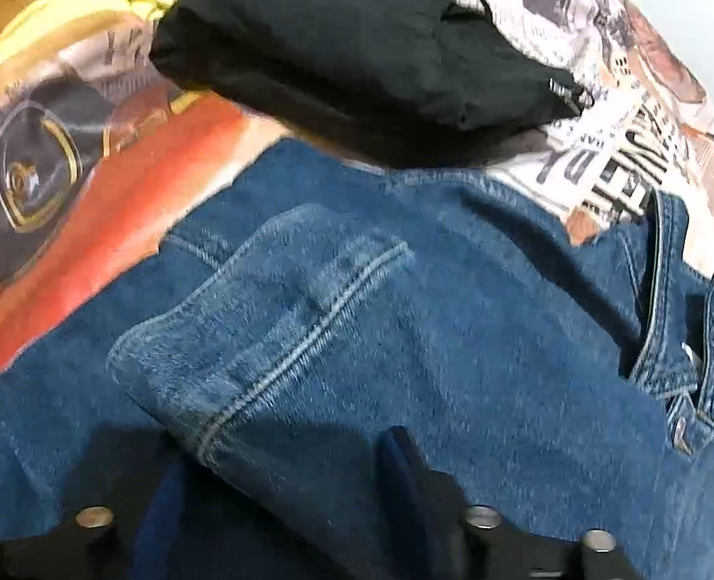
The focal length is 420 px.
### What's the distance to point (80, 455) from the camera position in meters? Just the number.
0.090

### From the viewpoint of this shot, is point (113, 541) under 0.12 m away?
yep

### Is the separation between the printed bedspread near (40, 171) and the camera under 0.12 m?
nope

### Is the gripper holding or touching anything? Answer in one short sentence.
The gripper's fingers are over the denim, but it isn't clear whether they are touching it.

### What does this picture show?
A blue denim garment, partly folded over, lies next to a bundle of black fabric on a colourful printed cloth, with dark gripper parts at the bottom edge.

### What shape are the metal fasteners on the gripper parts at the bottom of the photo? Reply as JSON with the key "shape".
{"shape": "round"}

